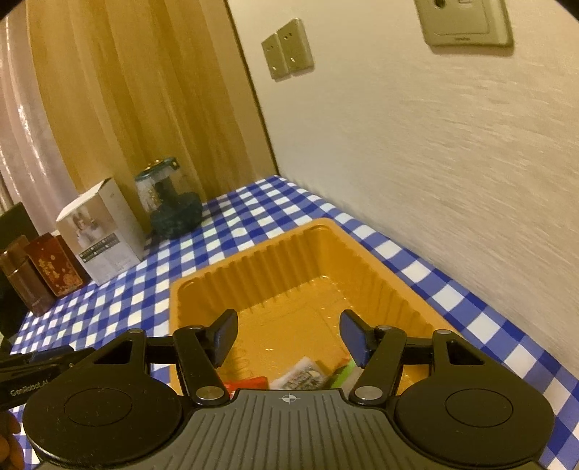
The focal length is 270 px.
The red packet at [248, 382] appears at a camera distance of 0.232 m.
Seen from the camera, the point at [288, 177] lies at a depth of 0.661 m.
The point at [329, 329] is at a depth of 0.275 m.
